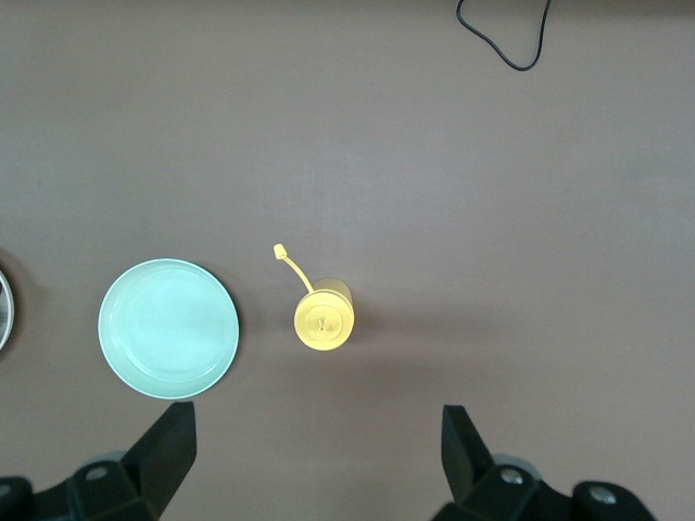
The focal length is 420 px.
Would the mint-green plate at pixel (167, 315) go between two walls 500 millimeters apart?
Yes

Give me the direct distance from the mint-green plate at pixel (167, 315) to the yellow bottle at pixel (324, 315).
Just about 290 millimeters.

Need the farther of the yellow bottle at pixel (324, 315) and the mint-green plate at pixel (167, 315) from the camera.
Looks like the mint-green plate.

